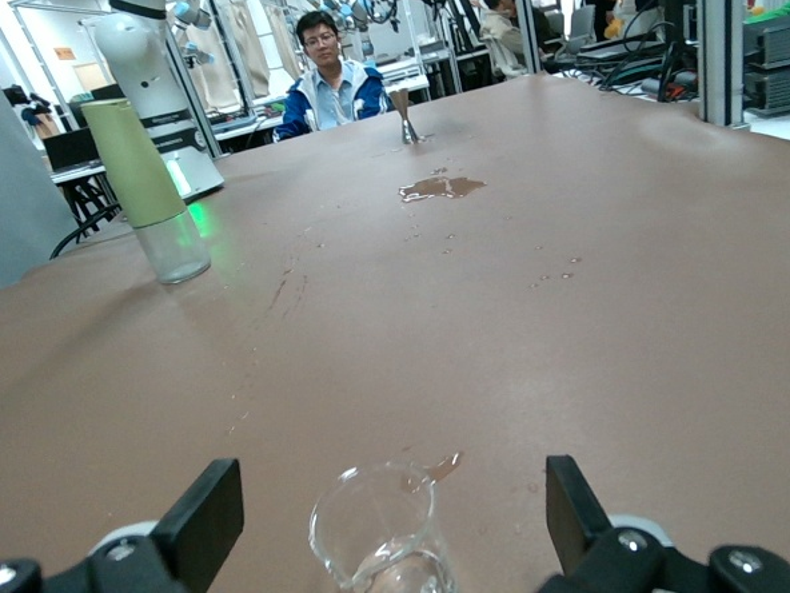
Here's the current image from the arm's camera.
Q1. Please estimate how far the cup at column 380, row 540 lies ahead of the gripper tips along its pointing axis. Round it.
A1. 8cm

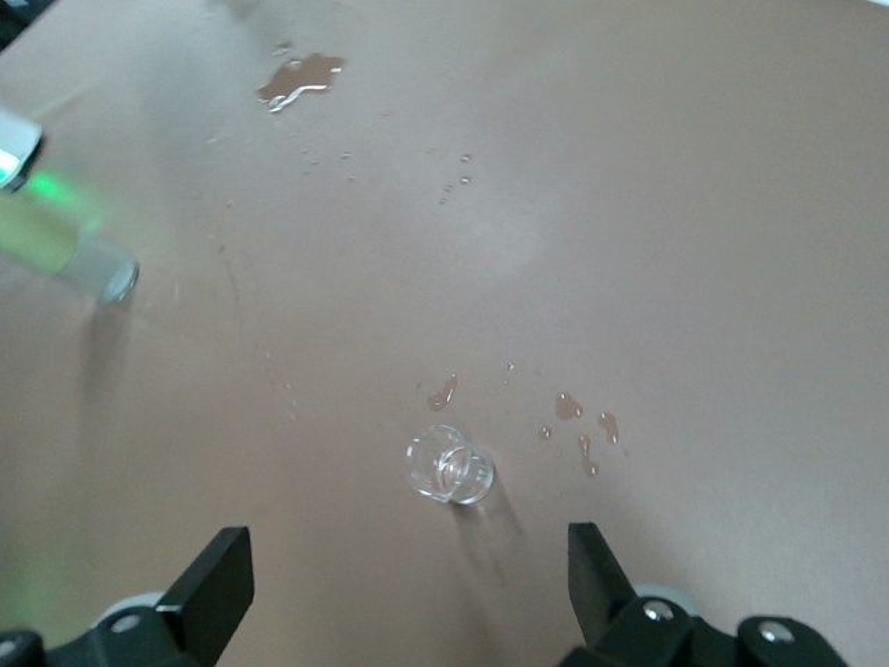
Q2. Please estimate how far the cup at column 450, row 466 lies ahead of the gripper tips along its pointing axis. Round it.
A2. 26cm

